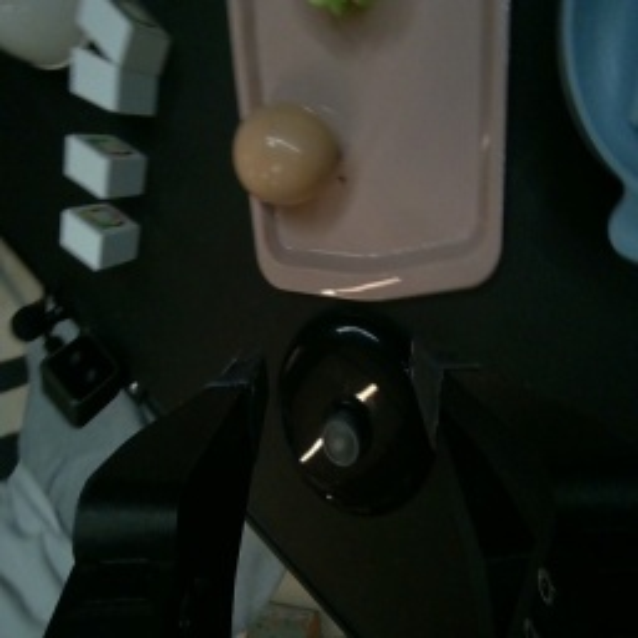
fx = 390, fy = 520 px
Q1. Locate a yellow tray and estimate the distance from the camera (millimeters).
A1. I can't spot any yellow tray.

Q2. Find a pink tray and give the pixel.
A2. <370, 155>

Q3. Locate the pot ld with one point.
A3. <352, 419>

